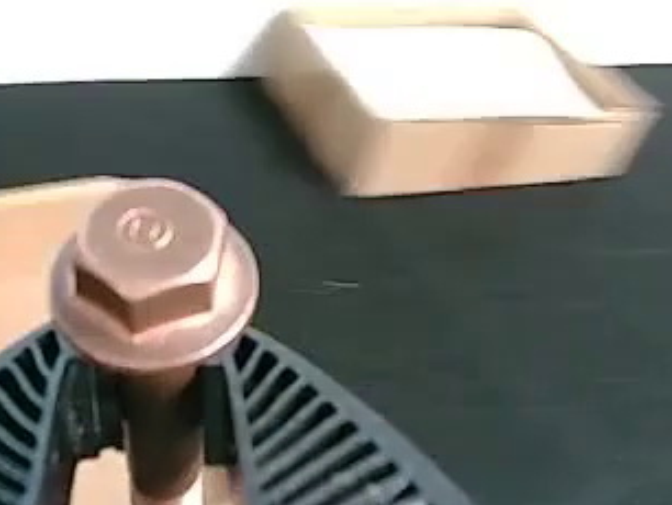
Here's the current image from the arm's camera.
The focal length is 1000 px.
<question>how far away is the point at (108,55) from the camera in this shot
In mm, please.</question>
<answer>Approximately 500 mm.</answer>
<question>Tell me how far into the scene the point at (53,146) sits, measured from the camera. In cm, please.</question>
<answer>47.0 cm, roughly.</answer>
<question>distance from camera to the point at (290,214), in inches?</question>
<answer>Roughly 19.8 in from the viewpoint.</answer>
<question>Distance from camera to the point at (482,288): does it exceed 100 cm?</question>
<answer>nope</answer>
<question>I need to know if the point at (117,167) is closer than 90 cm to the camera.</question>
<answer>yep</answer>
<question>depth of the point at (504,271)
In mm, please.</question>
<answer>540 mm from the camera.</answer>
